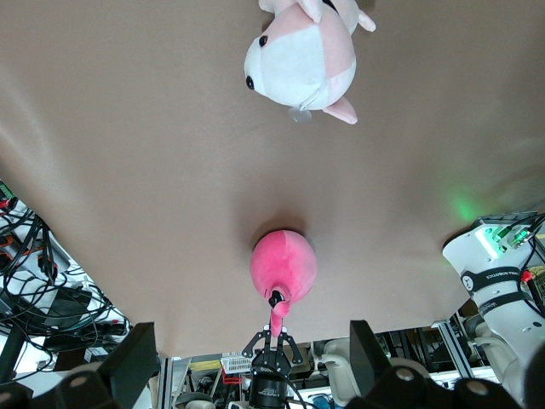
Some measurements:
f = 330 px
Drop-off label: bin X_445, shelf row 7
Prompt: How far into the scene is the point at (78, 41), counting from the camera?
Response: 41.9 cm

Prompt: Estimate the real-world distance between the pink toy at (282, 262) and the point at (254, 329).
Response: 60.3 cm

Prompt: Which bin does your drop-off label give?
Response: X_445

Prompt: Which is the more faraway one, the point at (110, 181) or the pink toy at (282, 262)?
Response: the pink toy at (282, 262)

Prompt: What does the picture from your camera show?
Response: A plain brownish surface with a pink-and-white plush toy and a round bright pink toy on it, with robot arms, a gripper and tangled cables along the edges.

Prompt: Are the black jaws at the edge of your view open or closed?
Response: They are open.

